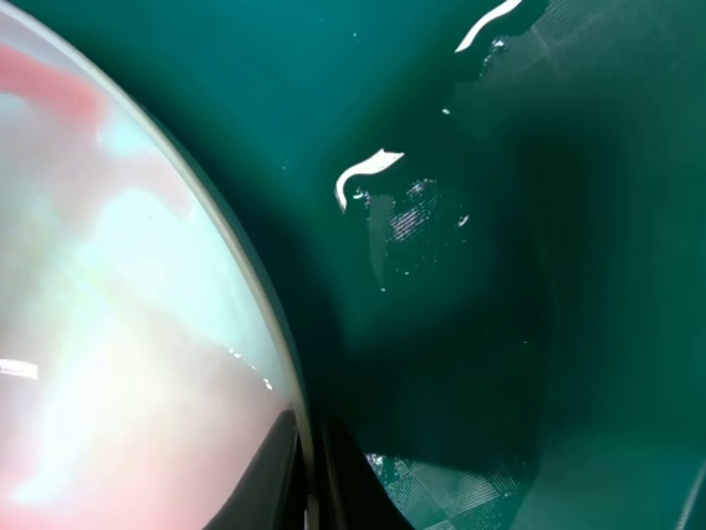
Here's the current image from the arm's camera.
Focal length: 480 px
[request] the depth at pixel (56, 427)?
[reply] 112 millimetres
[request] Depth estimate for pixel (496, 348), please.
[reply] 93 millimetres
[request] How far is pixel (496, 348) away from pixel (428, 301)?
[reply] 15 millimetres
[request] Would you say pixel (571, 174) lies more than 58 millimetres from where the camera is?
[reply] yes
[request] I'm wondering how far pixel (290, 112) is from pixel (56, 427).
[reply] 96 millimetres
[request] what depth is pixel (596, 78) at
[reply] 80 millimetres
